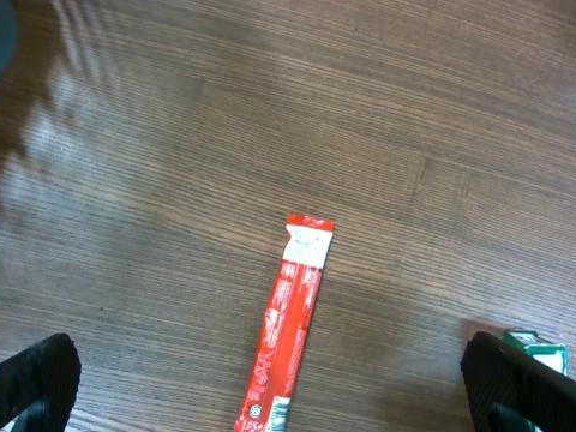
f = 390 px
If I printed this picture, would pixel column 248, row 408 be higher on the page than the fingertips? no
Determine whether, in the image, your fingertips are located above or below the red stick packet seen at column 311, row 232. below
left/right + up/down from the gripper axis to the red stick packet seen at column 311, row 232 right 25 millimeters, down 48 millimeters
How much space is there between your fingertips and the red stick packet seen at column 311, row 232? 162 millimeters
